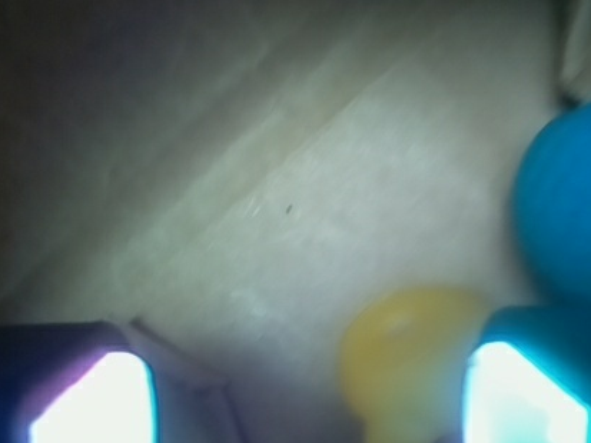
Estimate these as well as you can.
Input: How far is the surface at 55,160 from me, looking through this camera?
Output: about 10.3 cm
Input: Compute the depth of the surface at 428,29 in camera coordinates.
Output: about 11.1 cm
Input: Compute the depth of the surface at 470,17 in camera coordinates.
Output: about 10.9 cm
Input: How far away from the viewer does the surface at 462,302 sit?
Output: about 9.5 cm
Input: Does the gap between the lens and the surface at 339,419 exceed 15 cm?
Output: no
Input: Could you estimate how far the surface at 329,306 is from the camera?
Output: about 10.6 cm
